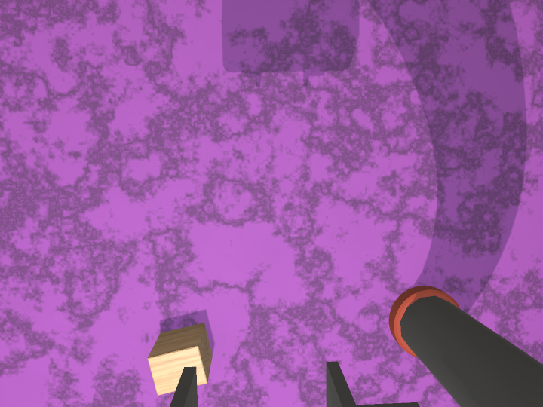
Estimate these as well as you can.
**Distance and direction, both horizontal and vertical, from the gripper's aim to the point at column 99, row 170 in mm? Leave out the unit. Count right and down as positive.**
(-189, -63)

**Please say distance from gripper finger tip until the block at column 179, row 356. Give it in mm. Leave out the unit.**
335

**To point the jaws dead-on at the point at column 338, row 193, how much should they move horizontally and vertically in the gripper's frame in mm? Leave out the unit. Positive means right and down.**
(+101, -35)

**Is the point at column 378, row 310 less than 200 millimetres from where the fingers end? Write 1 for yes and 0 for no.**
0

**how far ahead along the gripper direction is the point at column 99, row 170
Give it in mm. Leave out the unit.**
355

